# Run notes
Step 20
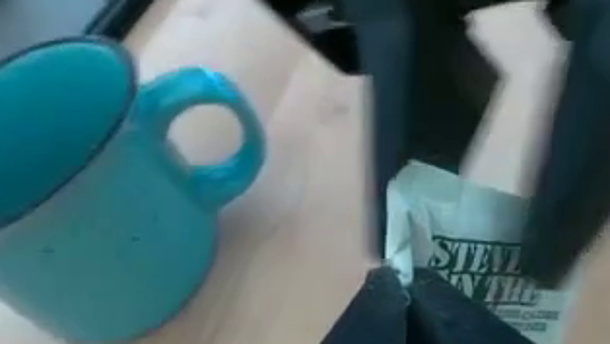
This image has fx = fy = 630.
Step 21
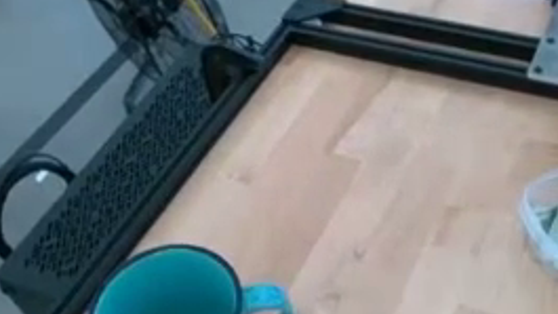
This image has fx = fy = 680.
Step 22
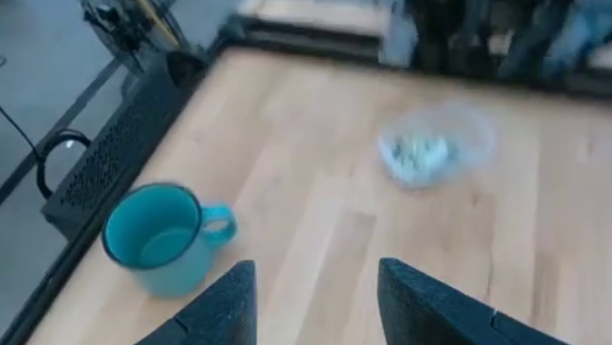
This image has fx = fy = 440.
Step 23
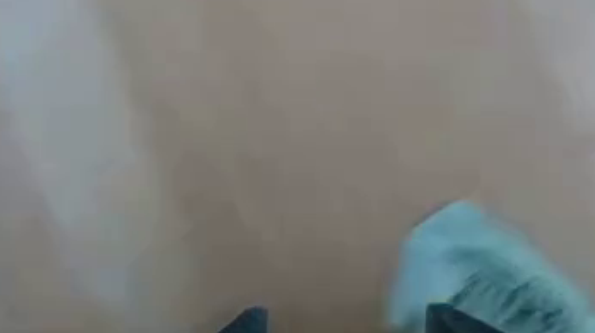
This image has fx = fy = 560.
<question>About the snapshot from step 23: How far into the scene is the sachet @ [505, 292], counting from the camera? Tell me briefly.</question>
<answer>The camera is separated from the sachet @ [505, 292] by 12.1 cm.</answer>
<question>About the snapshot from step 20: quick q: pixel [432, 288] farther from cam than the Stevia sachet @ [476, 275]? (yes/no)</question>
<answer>no</answer>
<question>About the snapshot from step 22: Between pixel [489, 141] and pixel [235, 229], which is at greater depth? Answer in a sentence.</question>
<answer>In terms of distance to the camera, between pixel [489, 141] and pixel [235, 229] the larger belongs to pixel [489, 141].</answer>
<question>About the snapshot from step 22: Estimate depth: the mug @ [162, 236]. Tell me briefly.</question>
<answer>The camera is separated from the mug @ [162, 236] by 52.7 cm.</answer>
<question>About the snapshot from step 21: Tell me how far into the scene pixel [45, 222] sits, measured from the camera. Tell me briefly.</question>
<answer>The picture puts pixel [45, 222] at a depth of 101.0 cm.</answer>
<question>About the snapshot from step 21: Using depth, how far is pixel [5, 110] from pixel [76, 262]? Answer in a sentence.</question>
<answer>The vector from pixel [5, 110] to pixel [76, 262] has a length of 132.6 cm.</answer>
